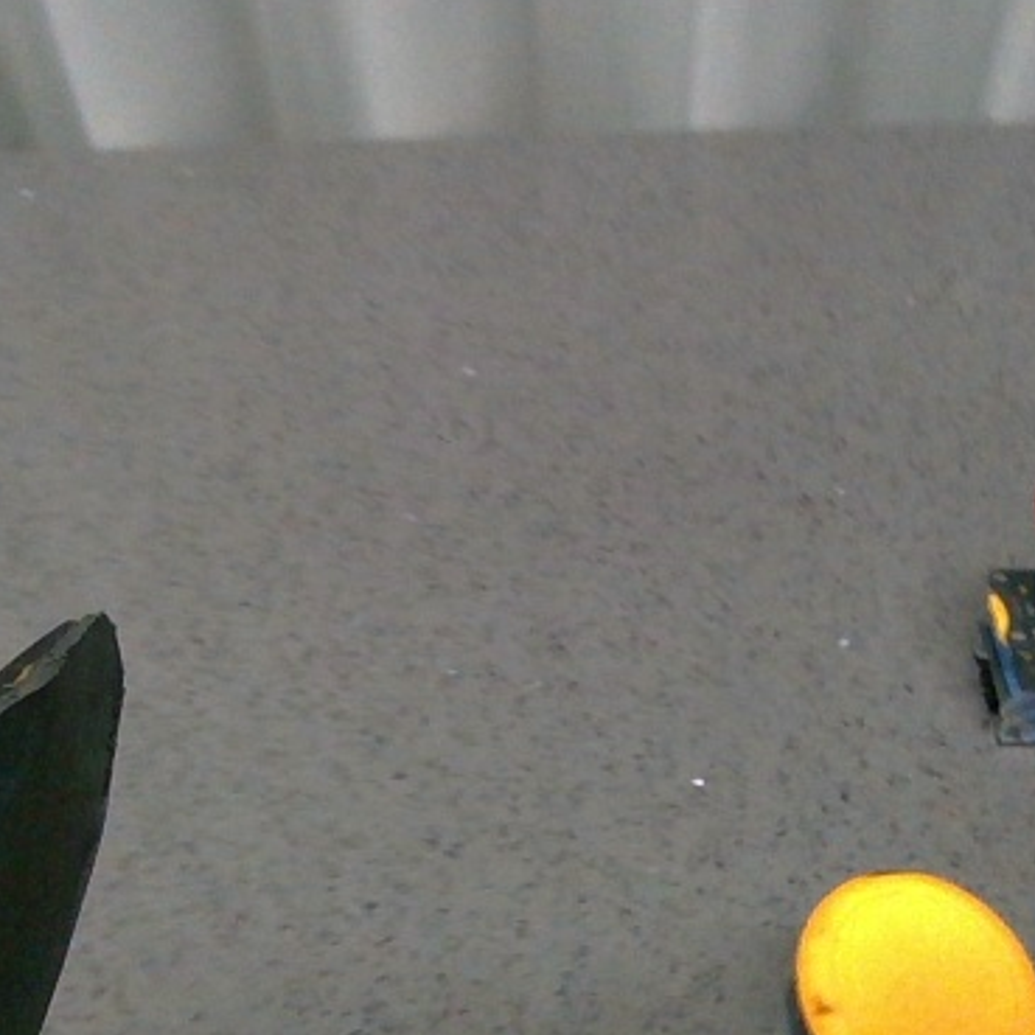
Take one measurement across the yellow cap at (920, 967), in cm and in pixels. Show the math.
Real size: about 3.8 cm
Opposite edges: (797, 967), (1033, 967)
Size in pixels = 1033 - 797 = 236 px
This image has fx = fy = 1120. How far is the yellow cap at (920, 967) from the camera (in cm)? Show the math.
Distance = focal length * real size / size in pixels = 1120 * 3.8 / 236 = 18.0 cm
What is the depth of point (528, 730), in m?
0.31
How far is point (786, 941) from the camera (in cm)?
26.0
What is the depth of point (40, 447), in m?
0.42
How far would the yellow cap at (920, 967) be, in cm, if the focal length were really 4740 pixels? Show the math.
Distance = focal length * real size / size in pixels = 4740 * 3.8 / 236 = 76.3 cm
